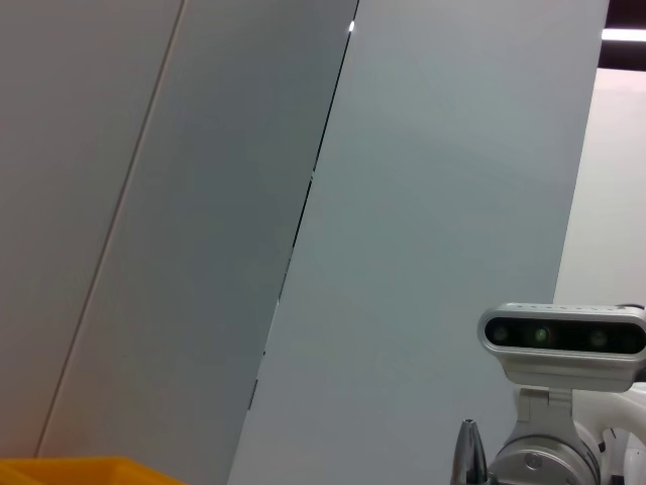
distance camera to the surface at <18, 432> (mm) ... 498
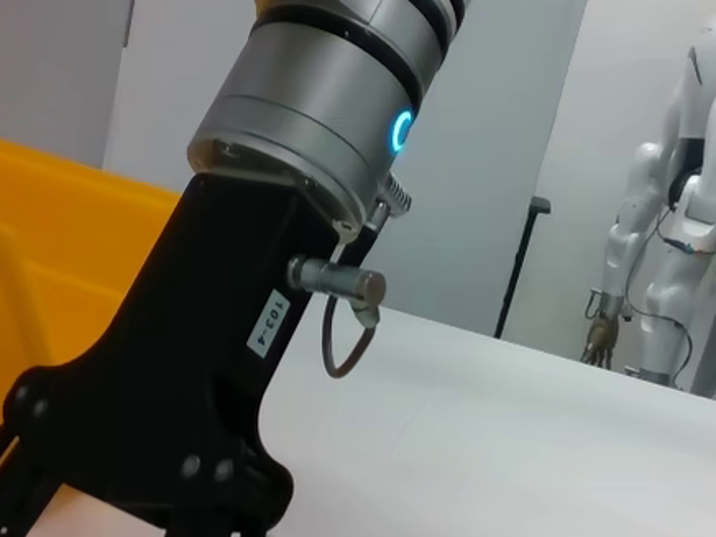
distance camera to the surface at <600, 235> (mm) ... 2639
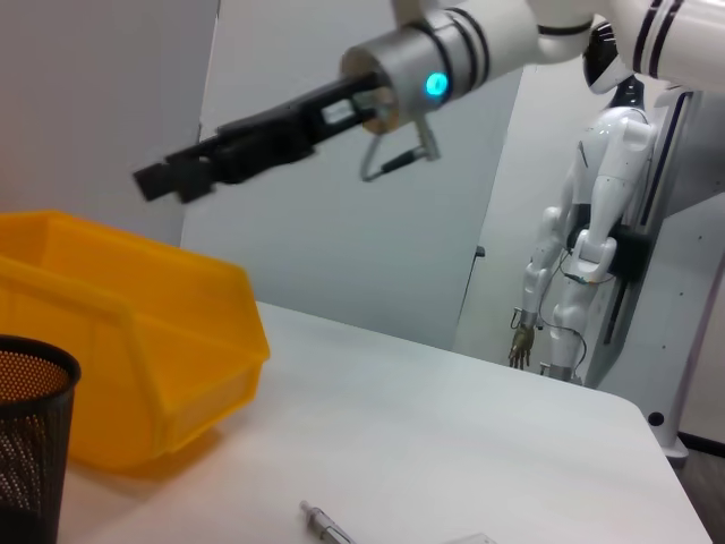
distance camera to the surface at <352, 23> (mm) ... 857
